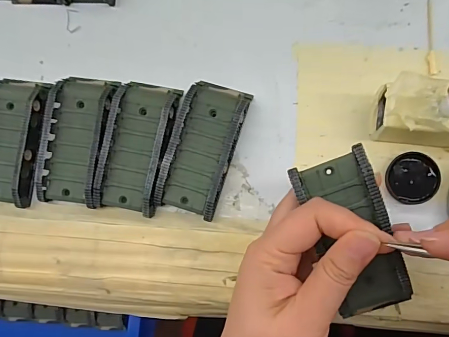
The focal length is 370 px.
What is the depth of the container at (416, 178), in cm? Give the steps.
Edge pixels: (384, 178), (441, 178)
Real size ≈ 4.0 cm
Apparent size = 441 - 384 = 57 px
Depth = focal length * real size / apparent size = 370 * 4.0 / 57 = 26.0 cm
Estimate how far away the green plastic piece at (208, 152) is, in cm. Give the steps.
Edge pixels: (220, 86), (181, 209)
Real size ≈ 9.3 cm
Apparent size = sqrt((220 - 181)^2 + (209 - 86)^2) = 129 px
Depth = focal length * real size / apparent size = 370 * 9.3 / 129 = 26.7 cm
